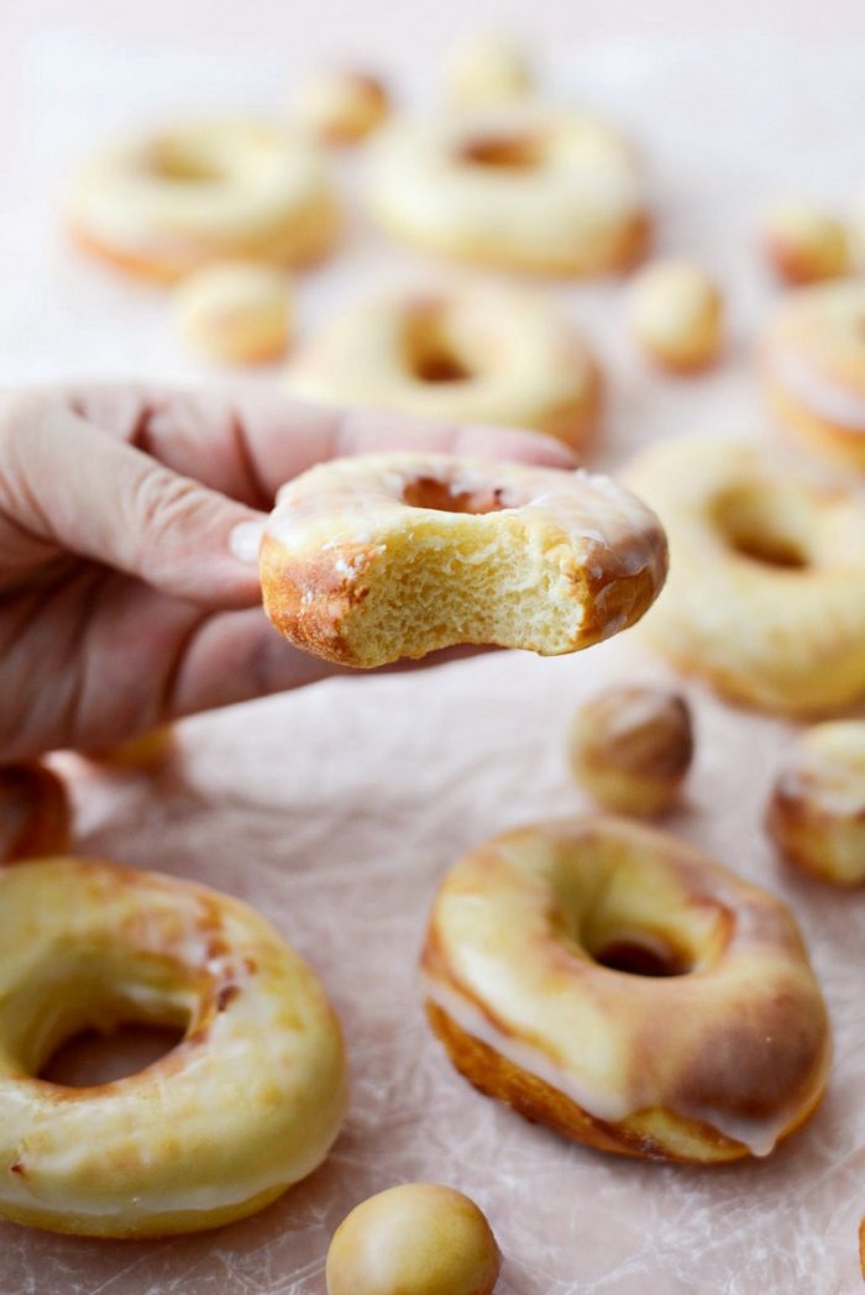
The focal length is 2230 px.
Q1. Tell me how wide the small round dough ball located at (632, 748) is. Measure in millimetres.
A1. 30 millimetres

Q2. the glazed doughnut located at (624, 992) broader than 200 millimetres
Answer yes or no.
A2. No

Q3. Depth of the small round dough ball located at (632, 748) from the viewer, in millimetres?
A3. 512 millimetres

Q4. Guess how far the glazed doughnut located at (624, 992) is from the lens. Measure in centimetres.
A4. 44.3 centimetres

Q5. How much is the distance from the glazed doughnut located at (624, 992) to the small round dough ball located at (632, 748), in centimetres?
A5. 8.3 centimetres

